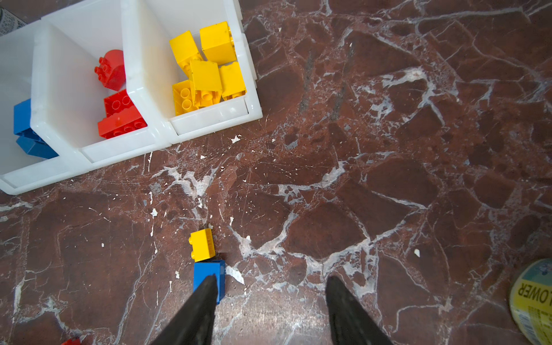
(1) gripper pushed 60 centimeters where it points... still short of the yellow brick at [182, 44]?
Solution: No.
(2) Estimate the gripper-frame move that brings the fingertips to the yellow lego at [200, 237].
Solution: Left: 7.9 centimeters, down: 8.0 centimeters, forward: 11.3 centimeters.
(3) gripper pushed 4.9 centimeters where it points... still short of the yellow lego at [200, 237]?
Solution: Yes.
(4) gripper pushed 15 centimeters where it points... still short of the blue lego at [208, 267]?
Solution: No.
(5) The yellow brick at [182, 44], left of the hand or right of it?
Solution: Left.
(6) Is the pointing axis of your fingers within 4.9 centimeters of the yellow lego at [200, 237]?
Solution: No.
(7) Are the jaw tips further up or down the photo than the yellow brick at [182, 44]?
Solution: Down.
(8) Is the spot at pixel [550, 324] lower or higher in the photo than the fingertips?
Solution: Lower.
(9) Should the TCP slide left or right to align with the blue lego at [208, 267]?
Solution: Left.
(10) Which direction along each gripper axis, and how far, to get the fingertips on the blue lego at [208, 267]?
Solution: Left: 6.8 centimeters, down: 10.2 centimeters, forward: 9.2 centimeters.
